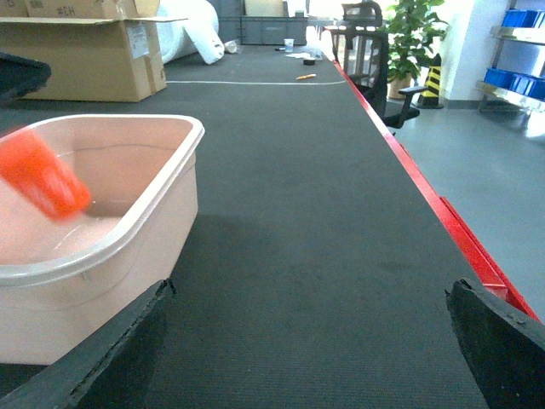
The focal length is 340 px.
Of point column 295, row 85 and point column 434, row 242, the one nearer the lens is point column 434, row 242.
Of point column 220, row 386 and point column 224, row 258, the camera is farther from point column 224, row 258.
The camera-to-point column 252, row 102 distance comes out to 118cm.
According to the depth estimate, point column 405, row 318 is 36cm from the camera.
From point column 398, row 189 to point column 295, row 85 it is 96cm.
